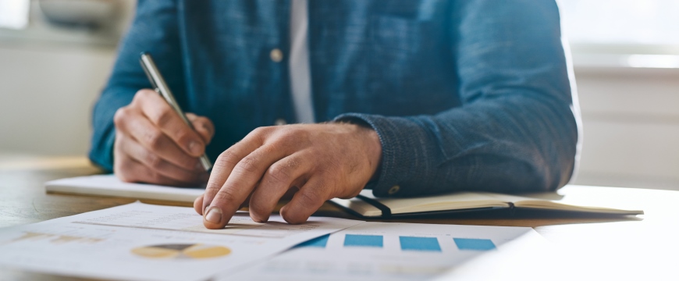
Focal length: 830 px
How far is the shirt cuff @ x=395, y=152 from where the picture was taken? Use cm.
Around 65.6 cm
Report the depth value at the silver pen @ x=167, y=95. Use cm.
Around 77.6 cm
